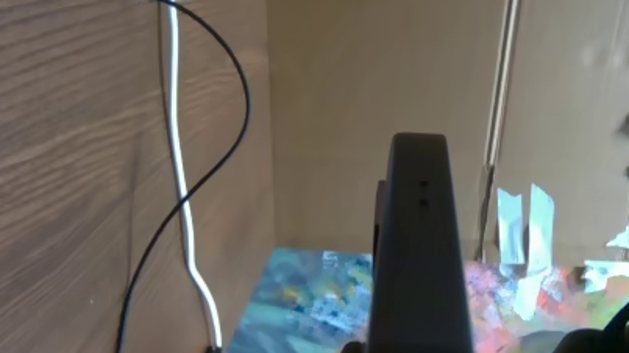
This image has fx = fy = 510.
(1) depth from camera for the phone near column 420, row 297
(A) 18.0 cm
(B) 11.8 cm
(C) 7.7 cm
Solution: C
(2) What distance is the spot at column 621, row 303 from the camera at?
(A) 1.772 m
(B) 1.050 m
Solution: B
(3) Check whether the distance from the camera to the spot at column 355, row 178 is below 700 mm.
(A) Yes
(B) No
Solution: B
